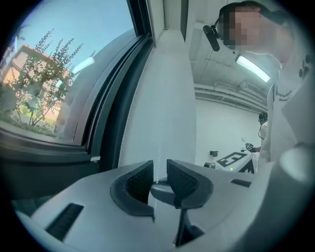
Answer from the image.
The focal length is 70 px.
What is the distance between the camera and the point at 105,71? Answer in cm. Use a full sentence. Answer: In this image, the depth of the point at 105,71 is roughly 20.5cm.
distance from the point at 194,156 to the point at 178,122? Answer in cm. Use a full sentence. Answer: The direct distance between the point at 194,156 and the point at 178,122 works out to 11.2cm.
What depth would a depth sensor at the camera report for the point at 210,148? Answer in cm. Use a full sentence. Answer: The distance from the camera to the point at 210,148 comes out to 154.4cm.
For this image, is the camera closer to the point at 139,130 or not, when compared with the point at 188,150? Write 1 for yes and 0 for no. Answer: 0
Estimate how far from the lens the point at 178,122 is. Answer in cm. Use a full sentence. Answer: The point at 178,122 lies at roughly 22.3cm from the camera.
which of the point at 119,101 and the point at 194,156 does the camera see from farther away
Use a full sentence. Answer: Comparing the point at 119,101 with the point at 194,156, the object at greater depth is the point at 119,101.
